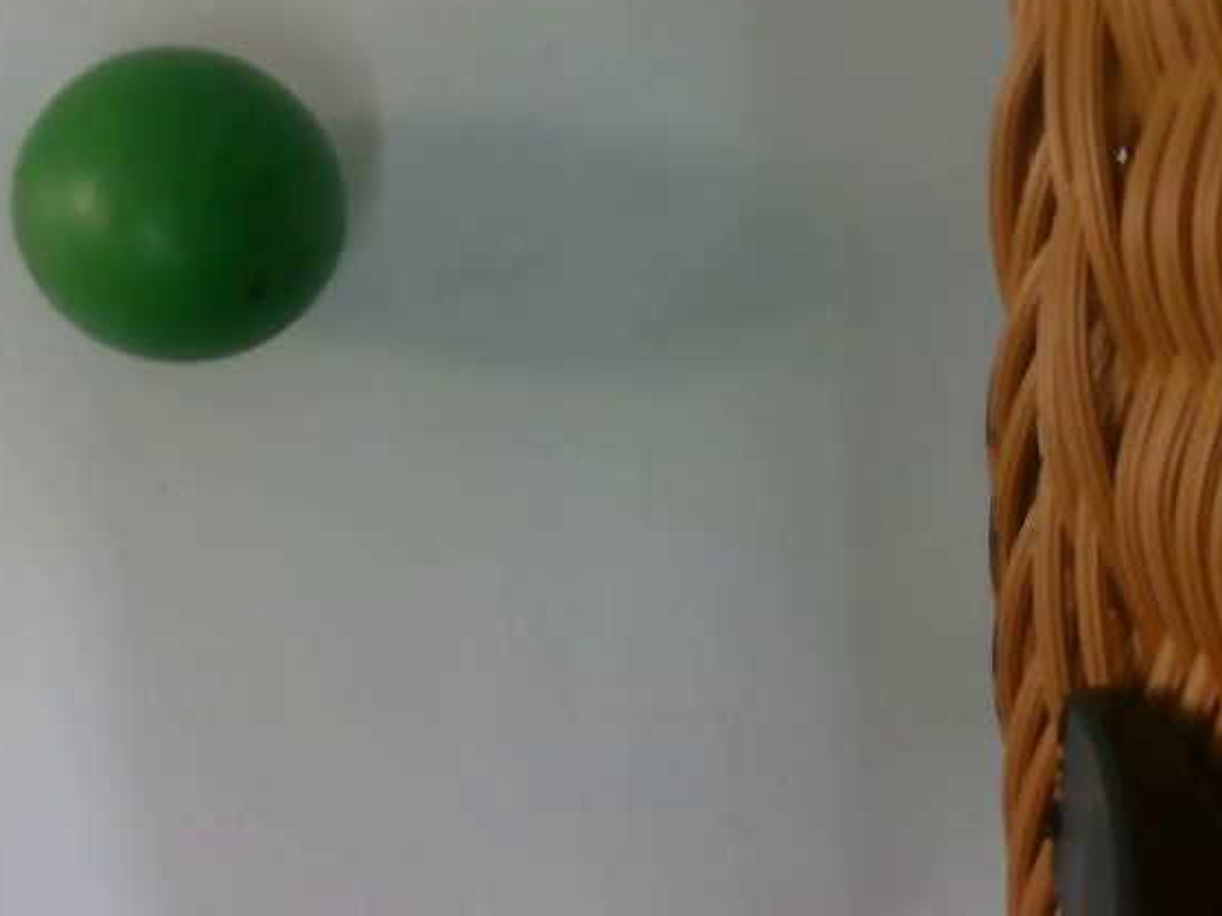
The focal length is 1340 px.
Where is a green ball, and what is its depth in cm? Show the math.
Pixel: (175, 178)
Edges: (179, 49), (179, 359)
Span in pixels = 359 − 49 = 310 px
Real span ≈ 4.3 cm
Distance = focal length × real span ÷ span in pixels = 1340 × 4.3 ÷ 310 = 18.6 cm
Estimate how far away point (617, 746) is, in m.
0.258
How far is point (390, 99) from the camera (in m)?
0.229
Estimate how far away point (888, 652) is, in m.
0.287
